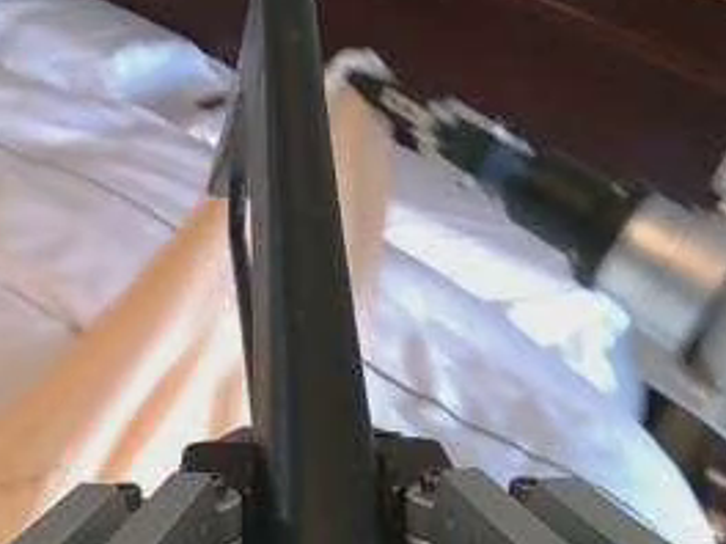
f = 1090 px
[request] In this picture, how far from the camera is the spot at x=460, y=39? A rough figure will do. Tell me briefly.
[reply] Seen from the camera, the spot at x=460, y=39 lies at a depth of 7ft.
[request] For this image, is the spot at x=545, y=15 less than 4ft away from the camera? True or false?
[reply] False.
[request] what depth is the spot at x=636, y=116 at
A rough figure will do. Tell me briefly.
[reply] Seen from the camera, the spot at x=636, y=116 lies at a depth of 6ft.
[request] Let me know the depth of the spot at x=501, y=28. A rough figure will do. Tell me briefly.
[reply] In camera coordinates, the spot at x=501, y=28 has a depth of 6ft.
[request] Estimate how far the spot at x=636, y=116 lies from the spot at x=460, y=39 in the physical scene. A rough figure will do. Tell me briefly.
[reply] Taking depth into account, the spot at x=460, y=39 and the spot at x=636, y=116 are 1ft apart.
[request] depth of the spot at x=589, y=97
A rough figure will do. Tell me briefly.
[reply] The distance from the camera to the spot at x=589, y=97 is 6ft.
